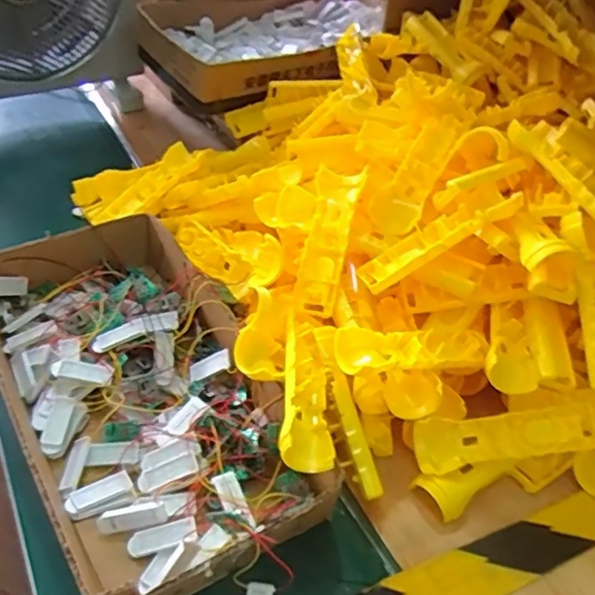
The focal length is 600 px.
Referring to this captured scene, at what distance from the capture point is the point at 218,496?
500mm

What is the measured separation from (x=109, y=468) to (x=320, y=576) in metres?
0.215

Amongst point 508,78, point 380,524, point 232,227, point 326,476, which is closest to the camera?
point 326,476

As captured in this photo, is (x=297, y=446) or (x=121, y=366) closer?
(x=297, y=446)

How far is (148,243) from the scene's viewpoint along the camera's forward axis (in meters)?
0.728

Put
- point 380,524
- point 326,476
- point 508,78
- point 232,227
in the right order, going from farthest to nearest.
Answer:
point 508,78 > point 232,227 > point 380,524 > point 326,476

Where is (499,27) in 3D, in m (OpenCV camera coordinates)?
(0.283, -0.374, 0.914)

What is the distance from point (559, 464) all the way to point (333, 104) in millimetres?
509

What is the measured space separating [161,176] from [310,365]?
374 mm

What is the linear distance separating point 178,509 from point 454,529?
0.250 m

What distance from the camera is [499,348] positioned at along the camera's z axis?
571mm

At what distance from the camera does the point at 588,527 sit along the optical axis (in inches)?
21.28

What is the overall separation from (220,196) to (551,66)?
47.9 centimetres

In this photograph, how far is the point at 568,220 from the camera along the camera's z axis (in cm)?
57.5

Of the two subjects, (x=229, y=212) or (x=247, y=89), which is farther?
(x=247, y=89)

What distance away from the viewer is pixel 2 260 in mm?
658

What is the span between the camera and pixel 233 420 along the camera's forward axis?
54.6 cm

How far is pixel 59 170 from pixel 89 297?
0.363m

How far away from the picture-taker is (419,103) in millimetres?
701

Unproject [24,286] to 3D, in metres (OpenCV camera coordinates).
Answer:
(-0.309, -0.011, 0.671)

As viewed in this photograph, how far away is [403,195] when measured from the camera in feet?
2.107

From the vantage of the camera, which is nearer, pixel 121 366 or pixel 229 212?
pixel 121 366

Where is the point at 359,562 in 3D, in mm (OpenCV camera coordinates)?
(54, 231, 501)
